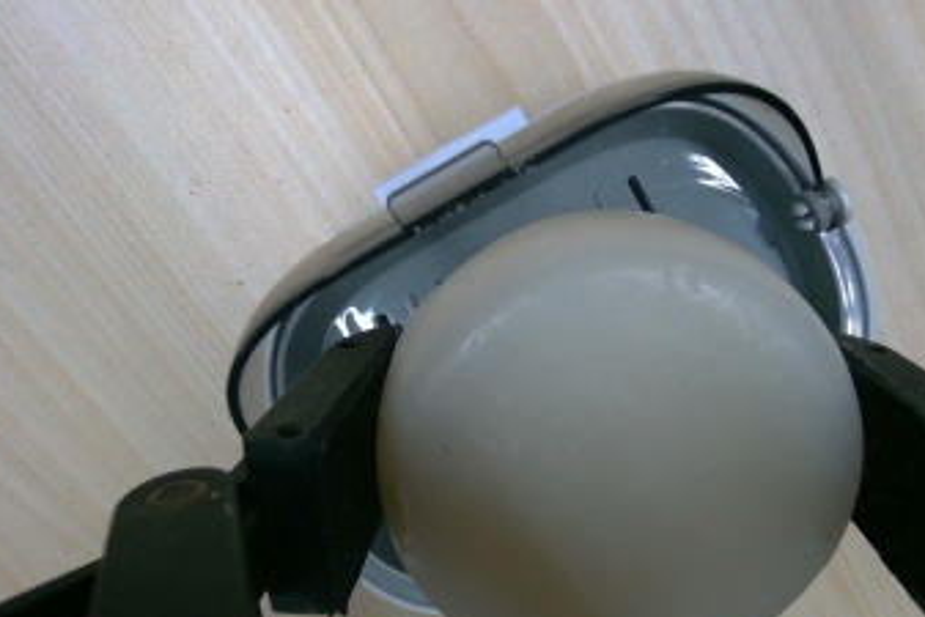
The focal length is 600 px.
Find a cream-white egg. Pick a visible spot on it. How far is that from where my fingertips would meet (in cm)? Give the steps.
Where the fingertips would meet: at (597, 363), depth ≈ 11.2 cm
Cream-white egg: at (616, 453), depth ≈ 7.4 cm
Forward = object depth − fingertip depth = 7.4 − 11.2 = -3.8 cm
Right of the fingertips ≈ -0.1 cm
Down from the fingertips ≈ 0.9 cm
Total distance = √(forward² + right² + down²) = √((-3.8)² + (-0.1)² + 0.9²) = 3.9 cm
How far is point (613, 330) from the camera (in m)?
0.070
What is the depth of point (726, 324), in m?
0.071
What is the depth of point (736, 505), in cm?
7.7
